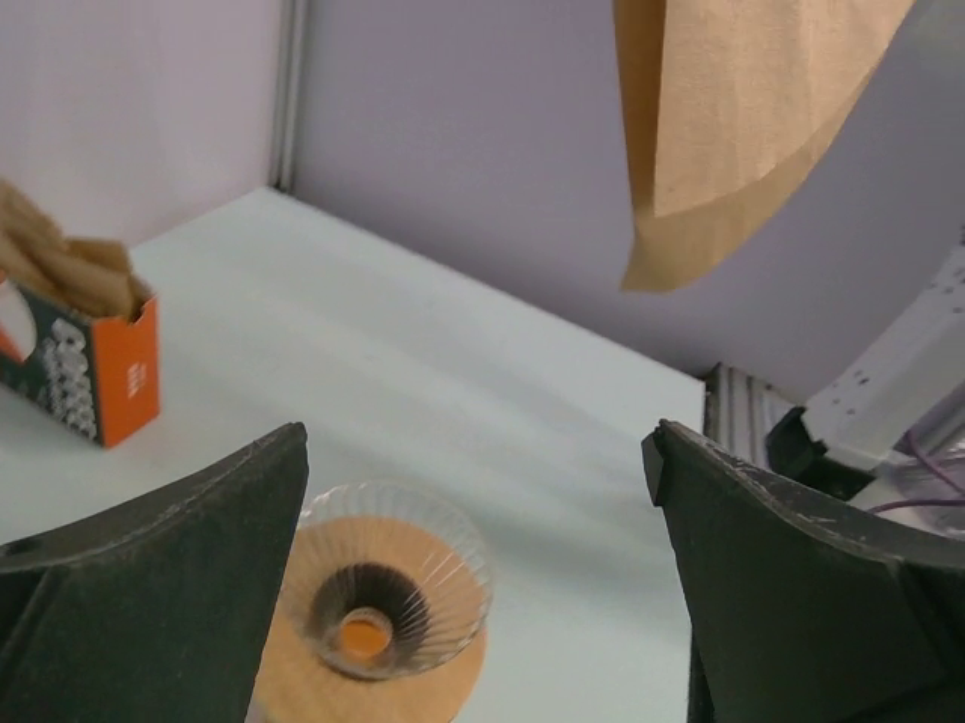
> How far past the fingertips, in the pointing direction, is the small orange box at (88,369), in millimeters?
190 millimeters
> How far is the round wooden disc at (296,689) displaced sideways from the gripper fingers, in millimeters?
Left: 83 millimeters
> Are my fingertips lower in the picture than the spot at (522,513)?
No
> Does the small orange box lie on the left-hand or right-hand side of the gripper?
Left
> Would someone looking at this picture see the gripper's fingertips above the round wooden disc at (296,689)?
Yes
